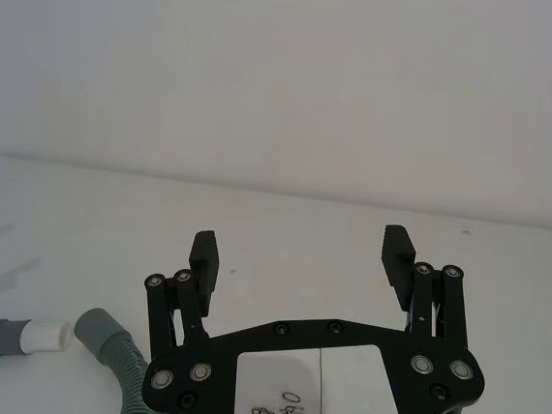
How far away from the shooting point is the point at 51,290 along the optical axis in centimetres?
33.2

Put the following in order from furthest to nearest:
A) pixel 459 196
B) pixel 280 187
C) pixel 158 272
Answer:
1. pixel 280 187
2. pixel 459 196
3. pixel 158 272

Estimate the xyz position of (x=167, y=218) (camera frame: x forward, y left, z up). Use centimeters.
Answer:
(42.0, 11.9, -1.2)

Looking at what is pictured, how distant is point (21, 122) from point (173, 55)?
0.254 meters

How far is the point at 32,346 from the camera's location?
11.10 inches

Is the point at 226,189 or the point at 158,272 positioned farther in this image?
the point at 226,189

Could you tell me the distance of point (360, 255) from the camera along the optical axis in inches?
14.91

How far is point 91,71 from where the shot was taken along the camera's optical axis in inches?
17.56

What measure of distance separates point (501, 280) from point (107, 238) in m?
0.389

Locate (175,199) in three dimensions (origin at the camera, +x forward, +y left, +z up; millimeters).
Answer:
(451, 117, 9)

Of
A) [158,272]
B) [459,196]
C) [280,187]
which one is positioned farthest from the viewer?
[280,187]

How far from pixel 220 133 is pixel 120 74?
13.2 cm

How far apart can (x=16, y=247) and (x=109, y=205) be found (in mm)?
97

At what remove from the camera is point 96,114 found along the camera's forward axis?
48.0 centimetres

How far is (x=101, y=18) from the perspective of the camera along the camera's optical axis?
1.324 feet

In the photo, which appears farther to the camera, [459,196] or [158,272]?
[459,196]

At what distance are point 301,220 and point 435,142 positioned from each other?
162 mm

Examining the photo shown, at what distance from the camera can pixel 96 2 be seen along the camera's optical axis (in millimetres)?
394

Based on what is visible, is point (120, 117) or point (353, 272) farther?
point (120, 117)

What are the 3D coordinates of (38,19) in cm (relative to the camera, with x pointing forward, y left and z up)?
(41.6, 26.0, 20.5)

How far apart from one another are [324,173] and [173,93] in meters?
0.194

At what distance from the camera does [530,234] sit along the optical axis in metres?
0.407

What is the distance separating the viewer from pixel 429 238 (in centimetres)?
40.2
